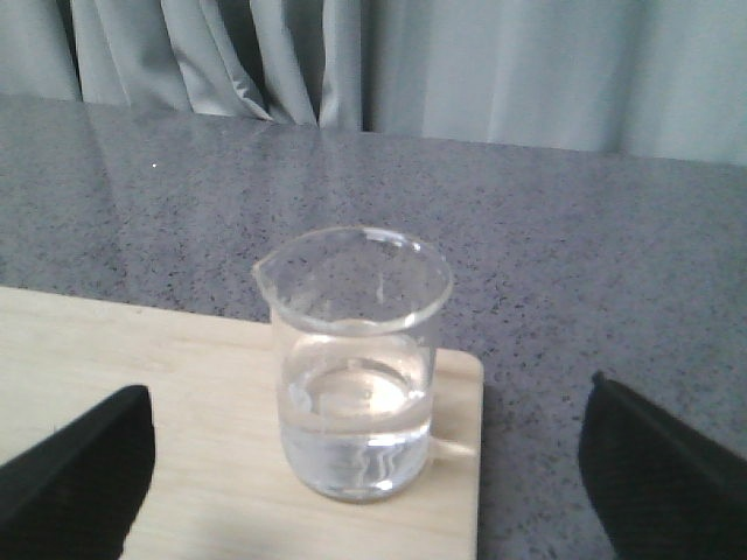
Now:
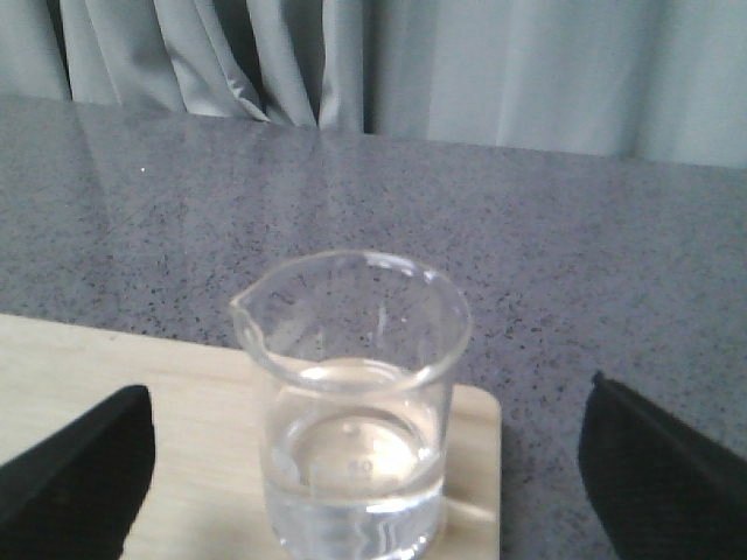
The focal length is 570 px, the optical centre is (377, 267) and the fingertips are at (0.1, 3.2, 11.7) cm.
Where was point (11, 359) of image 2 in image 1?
[50, 330]
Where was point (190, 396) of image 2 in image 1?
[211, 359]
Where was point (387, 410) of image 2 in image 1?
[383, 362]
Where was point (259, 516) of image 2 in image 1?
[276, 454]
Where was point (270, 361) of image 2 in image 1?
[288, 312]
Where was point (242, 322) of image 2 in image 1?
[264, 283]
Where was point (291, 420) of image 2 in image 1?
[303, 370]
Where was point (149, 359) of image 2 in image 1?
[174, 329]
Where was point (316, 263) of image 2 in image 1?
[323, 236]
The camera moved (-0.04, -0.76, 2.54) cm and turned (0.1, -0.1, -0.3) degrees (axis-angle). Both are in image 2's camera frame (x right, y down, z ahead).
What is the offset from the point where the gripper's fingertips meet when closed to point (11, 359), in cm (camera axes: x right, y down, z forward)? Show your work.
In image 1: (50, 330)
Lens distortion: small
Without the rotation = (50, 330) rotated by (-0.1, 0.1, 0.3) degrees = (51, 329)
Shift in x = 51 - 11 = 40 px
Pixels from centre = 51 - 377 = -326 px
Depth = (focal length · move right - pixels from centre · move ahead) / shift = (570 · (-0.04) - (-326) · 2.54) / 40 = (-22.8 - (-828.04)) / 40 = 805.24 / 40 = 20.1 cm
Right of the camera = (x - centre x) · depth / focal length = (11 - 377) · 20.1 / 570 = -12.9 cm
Down from the camera = (y - centre y) · depth / focal length = (359 - 267) · 20.1 / 570 = 3.2 cm
From the fingertips = (right, down, depth) - fingertips = (-12.9, 3.2, 20.1) - (0.1, 3.2, 11.7) = (-13.0, 0.0, 8.4) cm
If I closed now, would that point be between the fingertips? no
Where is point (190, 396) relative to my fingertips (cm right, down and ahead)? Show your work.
In image 1: (211, 359)
Lens distortion: small
Without the rotation = (211, 359) rotated by (-0.1, 0.1, 0.3) degrees = (212, 359)
Shift in y = 359 - 396 = -37 px
Pixels from centre = 359 - 267 = 92 px
Depth = (focal length · move down - pixels from centre · move ahead) / shift = (570 · (-0.76) - 92 · 2.54) / (-37) = (-433.2 - 233.68) / (-37) = -666.88 / (-37) = 18.0 cm
Right of the camera = (x - centre x) · depth / focal length = (190 - 377) · 18.0 / 570 = -5.9 cm
Down from the camera = (y - centre y) · depth / focal length = (396 - 267) · 18.0 / 570 = 4.1 cm
From the fingertips = (right, down, depth) - fingertips = (-5.9, 4.1, 18.0) - (0.1, 3.2, 11.7) = (-6.0, 0.9, 6.3) cm
If I closed now, would that point be between the fingertips? no
